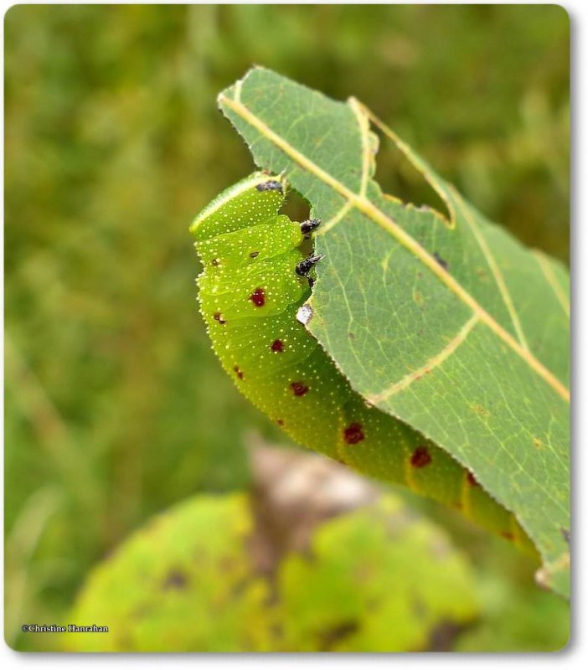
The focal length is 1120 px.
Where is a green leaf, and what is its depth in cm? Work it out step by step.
Location: (428, 306)
Edge pixels: (256, 68), (566, 591)
Size in pixels = sqrt((566 - 256)^2 + (591 - 68)^2) = 608 px
Physical size: about 5.8 cm
Depth = focal length * physical size / size in pixels = 1120 * 5.8 / 608 = 10.7 cm
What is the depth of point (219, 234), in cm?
10.4
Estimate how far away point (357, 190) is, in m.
0.108
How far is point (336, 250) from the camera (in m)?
0.102
